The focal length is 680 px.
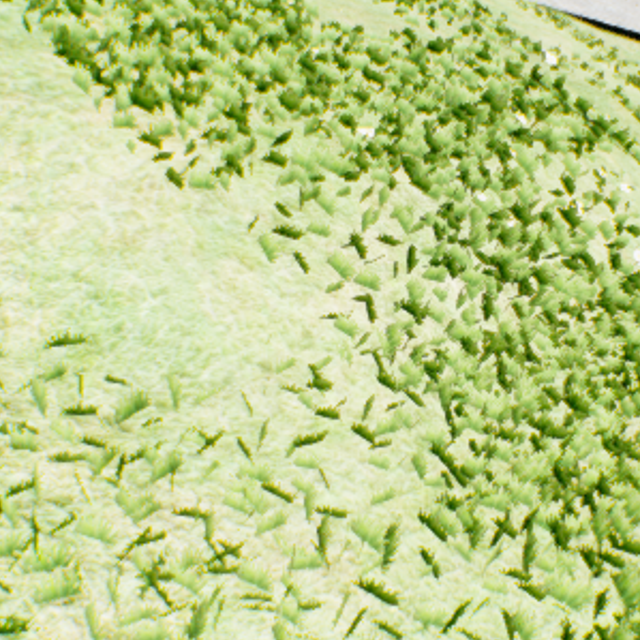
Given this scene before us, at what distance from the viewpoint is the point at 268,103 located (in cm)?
299

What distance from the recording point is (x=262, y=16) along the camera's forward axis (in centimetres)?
374

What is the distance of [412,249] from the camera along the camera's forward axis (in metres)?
2.76

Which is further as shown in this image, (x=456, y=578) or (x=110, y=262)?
(x=110, y=262)

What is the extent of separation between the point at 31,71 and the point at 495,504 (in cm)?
225

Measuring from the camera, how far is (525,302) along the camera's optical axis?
9.47 ft

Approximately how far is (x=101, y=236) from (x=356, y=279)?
0.88 metres

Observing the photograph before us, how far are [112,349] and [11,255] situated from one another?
448 mm

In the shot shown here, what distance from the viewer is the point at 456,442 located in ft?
7.76

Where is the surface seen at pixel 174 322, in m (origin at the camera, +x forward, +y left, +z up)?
(2.32, 0.44, 0.00)

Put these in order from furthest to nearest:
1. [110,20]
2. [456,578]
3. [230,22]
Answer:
[230,22], [110,20], [456,578]

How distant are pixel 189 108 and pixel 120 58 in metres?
0.36

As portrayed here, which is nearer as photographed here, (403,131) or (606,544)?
(606,544)

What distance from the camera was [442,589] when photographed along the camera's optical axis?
1.95m

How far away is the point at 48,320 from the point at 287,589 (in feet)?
3.64

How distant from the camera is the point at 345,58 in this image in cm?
378

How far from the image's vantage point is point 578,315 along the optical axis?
3.05 metres

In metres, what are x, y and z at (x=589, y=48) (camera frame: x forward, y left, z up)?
(8.26, -3.52, 3.55)

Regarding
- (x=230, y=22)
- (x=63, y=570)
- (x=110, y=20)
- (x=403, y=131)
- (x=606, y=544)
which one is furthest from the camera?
(x=230, y=22)

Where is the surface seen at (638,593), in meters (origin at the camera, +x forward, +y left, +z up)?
(2.02, -0.99, -0.84)

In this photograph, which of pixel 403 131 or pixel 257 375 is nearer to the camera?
pixel 257 375

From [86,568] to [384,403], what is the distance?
1.03 m

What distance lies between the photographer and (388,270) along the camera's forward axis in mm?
2722
